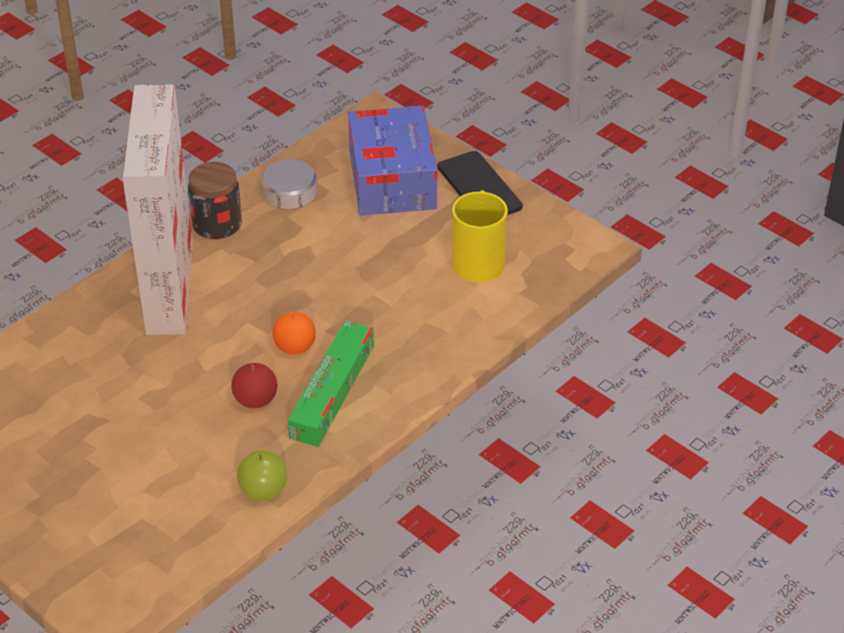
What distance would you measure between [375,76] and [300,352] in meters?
1.91

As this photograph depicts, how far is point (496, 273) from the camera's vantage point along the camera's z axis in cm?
268.5

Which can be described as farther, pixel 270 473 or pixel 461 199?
pixel 461 199

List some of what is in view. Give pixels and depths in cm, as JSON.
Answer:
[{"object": "mug", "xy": [479, 236], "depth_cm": 262.2}, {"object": "box", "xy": [330, 383], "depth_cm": 248.7}]

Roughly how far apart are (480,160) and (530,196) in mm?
107

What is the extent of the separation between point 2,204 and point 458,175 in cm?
153.7

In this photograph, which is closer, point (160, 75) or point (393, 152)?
point (393, 152)

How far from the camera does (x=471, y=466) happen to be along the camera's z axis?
3.49 metres

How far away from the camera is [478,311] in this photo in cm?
264.0

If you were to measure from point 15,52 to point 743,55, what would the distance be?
5.739 ft

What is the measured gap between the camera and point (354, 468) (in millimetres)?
2430

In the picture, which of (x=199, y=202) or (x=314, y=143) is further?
(x=314, y=143)

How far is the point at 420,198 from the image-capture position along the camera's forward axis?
2.78 meters

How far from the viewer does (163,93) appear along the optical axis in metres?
2.52

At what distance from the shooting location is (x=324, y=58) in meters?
4.41

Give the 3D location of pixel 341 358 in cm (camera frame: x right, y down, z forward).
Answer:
(-11.0, 5.7, 252.1)

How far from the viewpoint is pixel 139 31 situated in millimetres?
4486

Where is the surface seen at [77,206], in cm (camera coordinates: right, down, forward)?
(-75.5, -24.1, 402.5)
